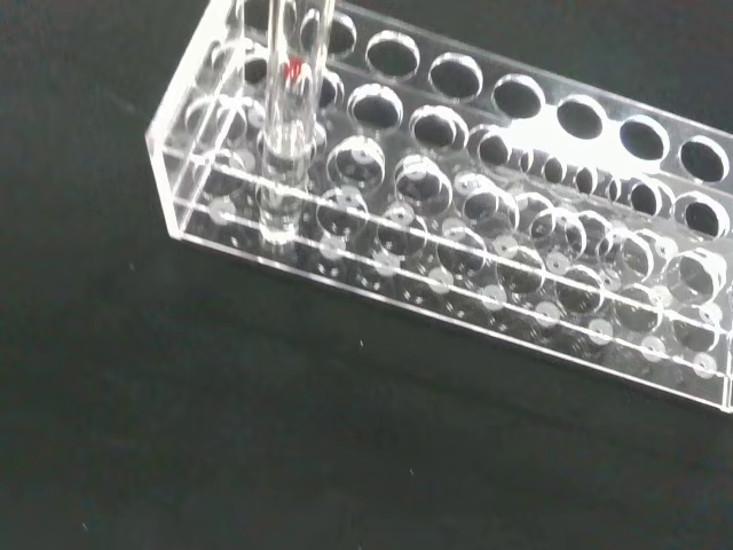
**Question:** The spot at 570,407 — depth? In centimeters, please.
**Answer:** About 29 cm from the camera.

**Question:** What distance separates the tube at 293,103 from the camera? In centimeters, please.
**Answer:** Close to 21 cm.

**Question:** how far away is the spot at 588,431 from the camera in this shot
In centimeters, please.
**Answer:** The spot at 588,431 sits about 29 cm away.

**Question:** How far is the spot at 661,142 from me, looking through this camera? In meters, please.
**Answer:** 0.26 m.

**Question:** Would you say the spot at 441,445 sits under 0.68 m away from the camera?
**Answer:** yep

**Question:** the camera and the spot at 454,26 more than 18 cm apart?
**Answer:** yep

